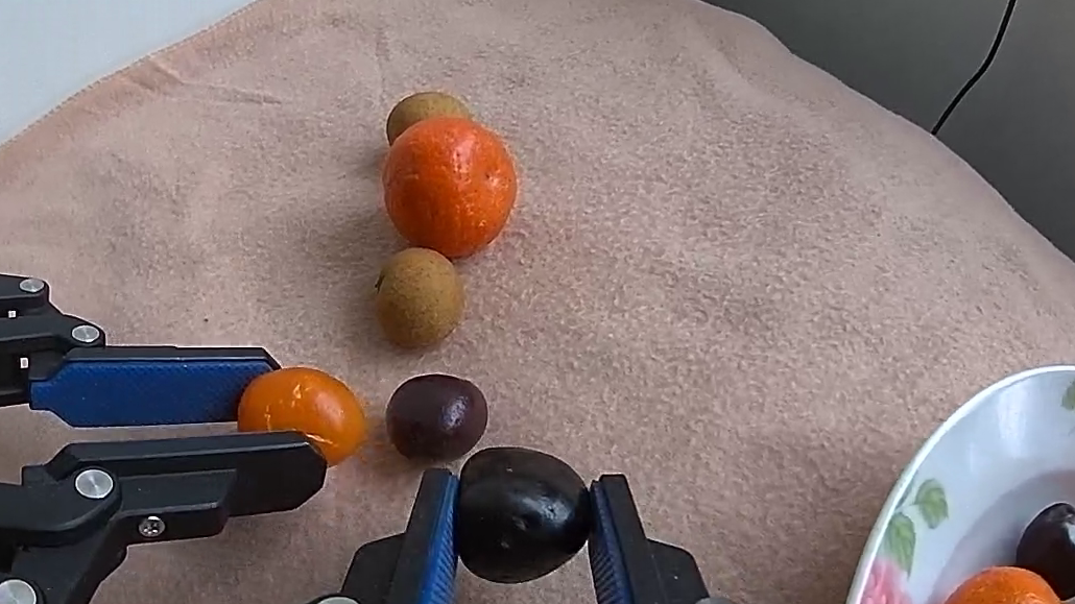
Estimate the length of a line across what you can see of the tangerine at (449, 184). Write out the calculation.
Physical size ~ 3.9 cm
Endpoints: (384, 162), (512, 207)
Size in the image = sqrt((512 - 384)**2 + (207 - 162)**2) = 136 px
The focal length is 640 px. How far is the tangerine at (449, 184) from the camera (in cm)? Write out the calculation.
Depth = focal length * physical size / size in the image = 640 * 3.9 / 136 = 18.4 cm
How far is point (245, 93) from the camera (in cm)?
24.9
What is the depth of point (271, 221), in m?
0.203
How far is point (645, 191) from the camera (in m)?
0.209
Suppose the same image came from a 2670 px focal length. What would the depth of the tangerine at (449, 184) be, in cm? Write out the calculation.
Depth = focal length * physical size / size in the image = 2670 * 3.9 / 136 = 76.6 cm
